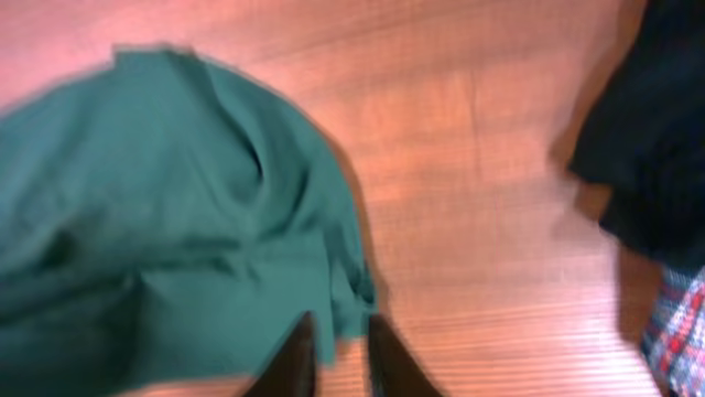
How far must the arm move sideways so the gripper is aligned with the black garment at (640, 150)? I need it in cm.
right by 20
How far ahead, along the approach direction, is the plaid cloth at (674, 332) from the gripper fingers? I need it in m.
0.14
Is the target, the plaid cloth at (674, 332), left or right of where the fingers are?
right
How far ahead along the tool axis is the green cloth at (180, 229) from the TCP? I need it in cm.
25
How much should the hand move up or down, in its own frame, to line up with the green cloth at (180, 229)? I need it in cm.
down by 11
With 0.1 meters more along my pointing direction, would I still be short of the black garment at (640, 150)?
yep
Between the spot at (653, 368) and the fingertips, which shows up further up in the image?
the fingertips
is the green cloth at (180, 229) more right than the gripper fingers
nope
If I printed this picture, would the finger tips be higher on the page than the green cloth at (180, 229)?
nope
